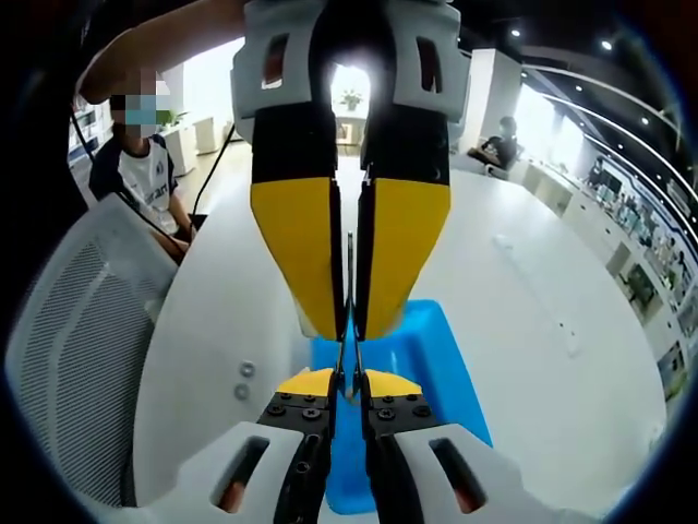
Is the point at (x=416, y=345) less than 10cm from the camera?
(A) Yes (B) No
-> (B)
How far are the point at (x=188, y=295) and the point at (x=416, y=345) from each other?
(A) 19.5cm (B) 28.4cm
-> (B)
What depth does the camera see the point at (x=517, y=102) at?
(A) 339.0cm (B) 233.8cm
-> (B)
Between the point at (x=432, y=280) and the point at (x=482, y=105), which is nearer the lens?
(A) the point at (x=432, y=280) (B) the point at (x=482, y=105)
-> (A)
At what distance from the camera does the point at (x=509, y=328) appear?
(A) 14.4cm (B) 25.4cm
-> (B)
